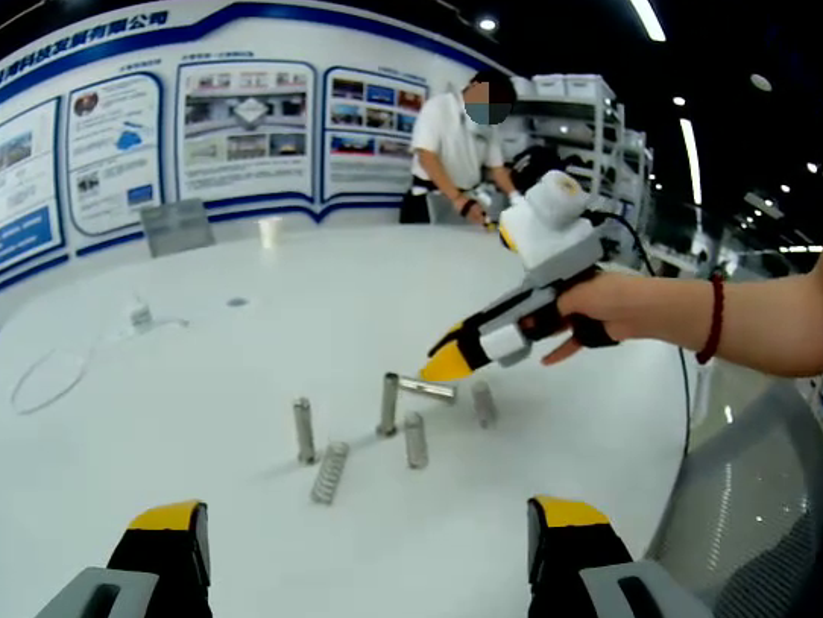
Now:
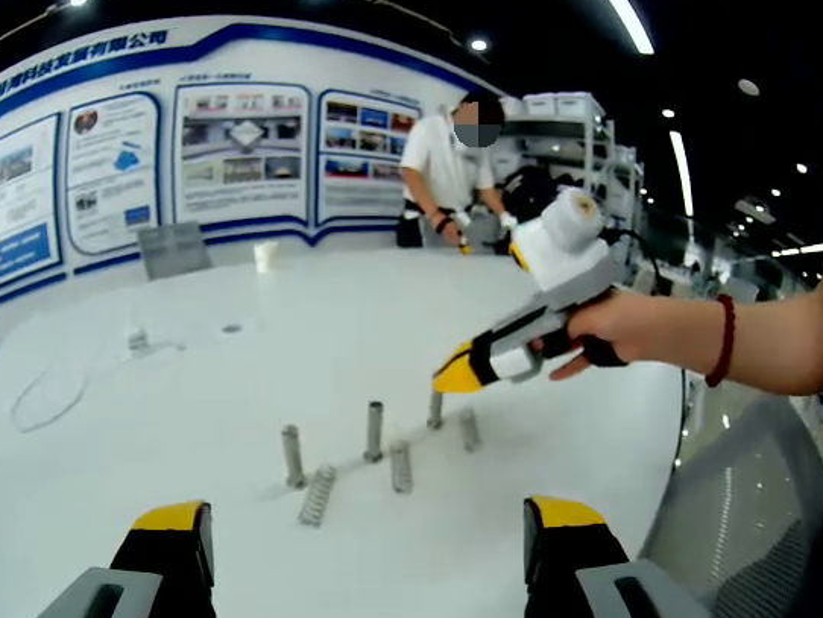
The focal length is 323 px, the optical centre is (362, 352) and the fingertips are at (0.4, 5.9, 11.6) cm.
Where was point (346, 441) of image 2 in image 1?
[359, 414]
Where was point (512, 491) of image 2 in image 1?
[526, 470]
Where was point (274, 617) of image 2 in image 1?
[284, 602]
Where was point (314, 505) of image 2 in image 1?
[326, 482]
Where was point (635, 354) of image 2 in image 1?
[627, 333]
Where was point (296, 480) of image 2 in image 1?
[308, 456]
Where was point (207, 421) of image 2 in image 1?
[212, 397]
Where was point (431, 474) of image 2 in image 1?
[446, 450]
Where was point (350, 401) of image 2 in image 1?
[358, 374]
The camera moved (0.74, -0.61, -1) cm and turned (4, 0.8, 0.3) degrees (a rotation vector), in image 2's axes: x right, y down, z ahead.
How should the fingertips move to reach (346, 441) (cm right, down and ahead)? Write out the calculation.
Same point in image 1: (359, 414)
Lens distortion: small
Corrected for the turn = (359, 414) rotated by (-4, -0.8, -0.3) degrees = (355, 438)
Shift in x = 355 - 346 = 9 px, too small to triangulate
Depth by eye: about 29.8 cm
Right of the camera: about -1.5 cm
Down from the camera: about 8.4 cm
From the fingertips = (right, down, depth) - fingertips = (-1.5, 8.4, 29.8) - (0.4, 5.9, 11.6) = (-1.9, 2.5, 18.2) cm
Is that point where the fingertips would close? no
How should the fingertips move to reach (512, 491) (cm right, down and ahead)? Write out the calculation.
Same point in image 1: (526, 470)
Lens distortion: too large to triangulate
Depth by eye: about 23.6 cm
Right of the camera: about 12.8 cm
Down from the camera: about 11.8 cm
From the fingertips = (right, down, depth) - fingertips = (12.8, 11.8, 23.6) - (0.4, 5.9, 11.6) = (12.4, 5.9, 12.0) cm
Is that point where the fingertips would close? no
